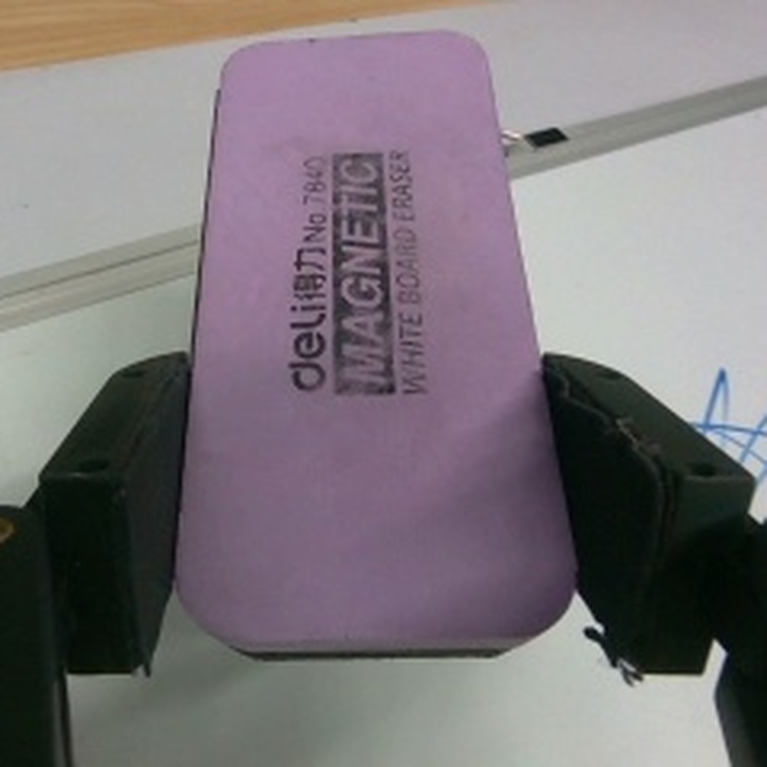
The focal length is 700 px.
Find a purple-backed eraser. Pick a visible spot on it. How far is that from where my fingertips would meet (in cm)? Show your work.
Where the fingertips would meet: at (356, 430), depth ≈ 11.4 cm
Purple-backed eraser: at (375, 528), depth ≈ 8.3 cm
Forward = object depth - fingertip depth = 8.3 - 11.4 = -3.1 cm
Right of the fingertips ≈ 0.0 cm
Down from the fingertips ≈ 1.0 cm
Straight-line distance = sqrt(forward^2 + right^2 + down^2) = sqrt((-3.1)^2 + 0.0^2 + 1.0^2) = 3.3 cm
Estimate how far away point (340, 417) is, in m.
0.09
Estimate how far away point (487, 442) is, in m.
0.09
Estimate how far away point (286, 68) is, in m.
0.12
